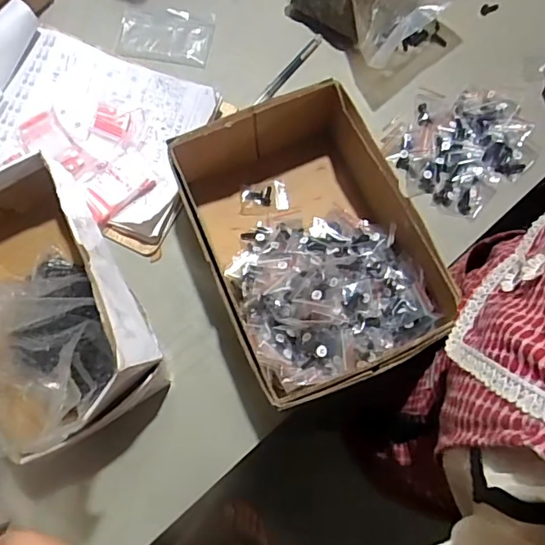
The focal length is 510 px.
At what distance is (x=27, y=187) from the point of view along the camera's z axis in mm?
529

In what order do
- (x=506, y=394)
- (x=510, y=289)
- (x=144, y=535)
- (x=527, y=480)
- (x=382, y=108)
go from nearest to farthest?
1. (x=527, y=480)
2. (x=506, y=394)
3. (x=510, y=289)
4. (x=144, y=535)
5. (x=382, y=108)

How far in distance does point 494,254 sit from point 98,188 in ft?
1.490

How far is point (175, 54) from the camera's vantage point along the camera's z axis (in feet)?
2.263

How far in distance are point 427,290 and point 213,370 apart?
25.4 cm

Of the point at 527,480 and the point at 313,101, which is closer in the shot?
the point at 527,480

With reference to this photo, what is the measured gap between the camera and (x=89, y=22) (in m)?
0.743

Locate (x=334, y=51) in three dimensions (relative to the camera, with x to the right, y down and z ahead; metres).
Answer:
(0.083, -0.298, 0.686)

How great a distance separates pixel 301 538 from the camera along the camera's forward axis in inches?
56.13

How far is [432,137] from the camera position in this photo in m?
0.639

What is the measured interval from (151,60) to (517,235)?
509 millimetres

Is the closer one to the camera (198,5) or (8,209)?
(8,209)

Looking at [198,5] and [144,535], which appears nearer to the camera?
[144,535]

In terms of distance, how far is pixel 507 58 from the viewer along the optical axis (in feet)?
2.227

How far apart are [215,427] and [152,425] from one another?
2.77 inches

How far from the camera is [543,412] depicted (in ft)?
0.801

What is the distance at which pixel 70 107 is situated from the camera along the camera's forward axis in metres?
0.662

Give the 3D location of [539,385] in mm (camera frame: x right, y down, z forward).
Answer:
(138, 59, 263)

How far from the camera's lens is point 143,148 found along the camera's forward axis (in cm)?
65.0

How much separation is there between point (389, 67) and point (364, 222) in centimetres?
23.8

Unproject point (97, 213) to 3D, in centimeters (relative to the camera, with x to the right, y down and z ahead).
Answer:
(-21.0, -7.1, 61.0)

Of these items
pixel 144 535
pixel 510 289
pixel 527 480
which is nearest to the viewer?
pixel 527 480

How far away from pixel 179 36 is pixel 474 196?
17.62 inches
